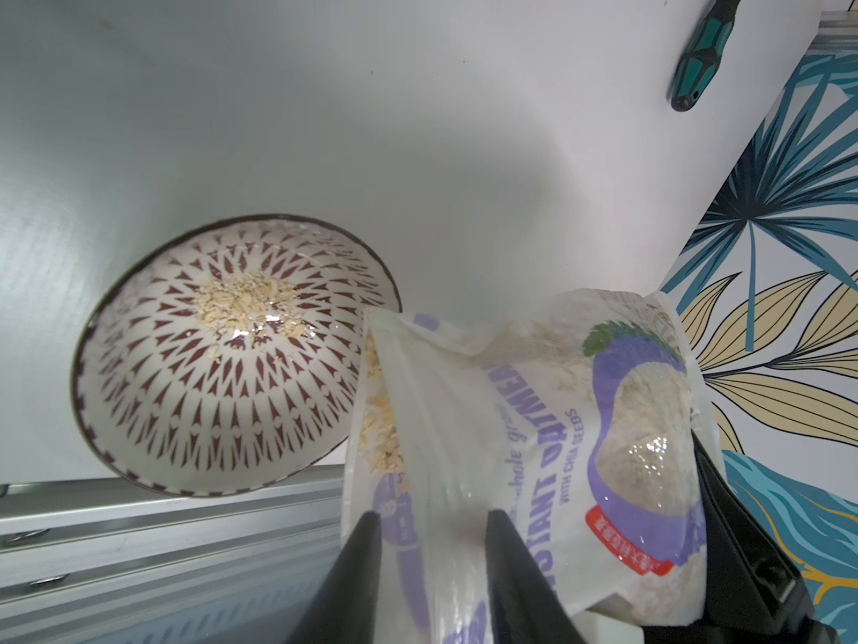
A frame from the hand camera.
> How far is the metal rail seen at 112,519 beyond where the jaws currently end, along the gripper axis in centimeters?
Approximately 6.0 cm.
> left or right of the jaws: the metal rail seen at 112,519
Left.
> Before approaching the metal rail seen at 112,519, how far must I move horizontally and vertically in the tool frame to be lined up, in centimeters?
Left 16.5 cm; down 8.1 cm.
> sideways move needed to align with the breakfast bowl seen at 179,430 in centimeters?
Left 10.2 cm.
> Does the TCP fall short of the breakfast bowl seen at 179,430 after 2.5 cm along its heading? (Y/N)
Y.
